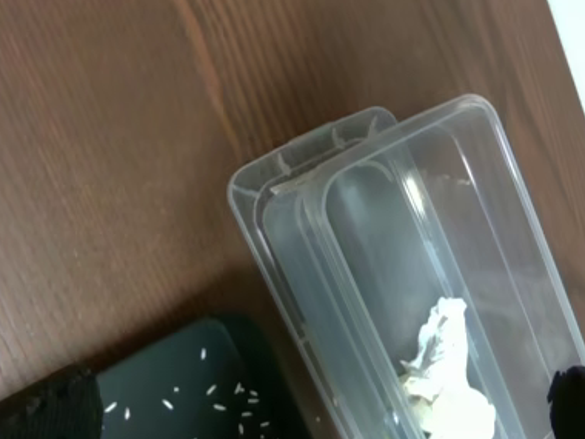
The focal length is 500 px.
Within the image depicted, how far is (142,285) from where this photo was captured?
11.78 inches

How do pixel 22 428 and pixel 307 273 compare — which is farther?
pixel 307 273

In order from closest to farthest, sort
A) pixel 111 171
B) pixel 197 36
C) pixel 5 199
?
pixel 5 199 → pixel 111 171 → pixel 197 36

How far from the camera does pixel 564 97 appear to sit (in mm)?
470

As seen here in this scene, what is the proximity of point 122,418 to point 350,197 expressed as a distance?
0.198 m

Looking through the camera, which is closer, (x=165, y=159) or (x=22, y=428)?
(x=22, y=428)

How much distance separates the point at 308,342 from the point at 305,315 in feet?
0.065

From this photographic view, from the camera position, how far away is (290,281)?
33.0 centimetres

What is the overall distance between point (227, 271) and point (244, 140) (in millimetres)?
86

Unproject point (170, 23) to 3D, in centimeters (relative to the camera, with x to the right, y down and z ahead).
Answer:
(-7.5, -12.1, 31.4)

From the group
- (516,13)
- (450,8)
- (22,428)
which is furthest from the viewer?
(516,13)

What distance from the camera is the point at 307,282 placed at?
315 mm

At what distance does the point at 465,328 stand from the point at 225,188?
213mm

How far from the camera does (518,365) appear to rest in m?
0.389

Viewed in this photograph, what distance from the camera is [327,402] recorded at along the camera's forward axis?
0.341 m

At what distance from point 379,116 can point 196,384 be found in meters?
0.226

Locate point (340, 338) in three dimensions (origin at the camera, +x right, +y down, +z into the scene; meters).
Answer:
(0.029, 0.071, 0.299)

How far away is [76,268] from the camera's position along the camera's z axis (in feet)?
0.935

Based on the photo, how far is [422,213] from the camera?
37.4 cm

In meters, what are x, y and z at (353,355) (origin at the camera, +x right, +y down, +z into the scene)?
(0.036, 0.079, 0.289)

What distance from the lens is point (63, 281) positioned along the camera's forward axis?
28.2cm

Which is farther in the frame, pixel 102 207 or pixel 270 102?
pixel 270 102

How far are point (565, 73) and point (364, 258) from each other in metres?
0.300
